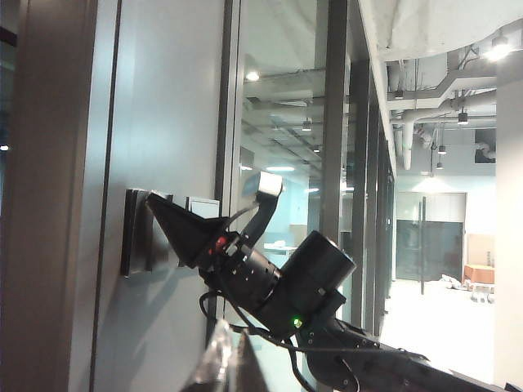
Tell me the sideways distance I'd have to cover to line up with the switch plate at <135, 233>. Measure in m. Left 0.129m
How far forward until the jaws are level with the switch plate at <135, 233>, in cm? ~24.7cm
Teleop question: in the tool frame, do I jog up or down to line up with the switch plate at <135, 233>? Down
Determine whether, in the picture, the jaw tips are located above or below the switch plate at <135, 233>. Below
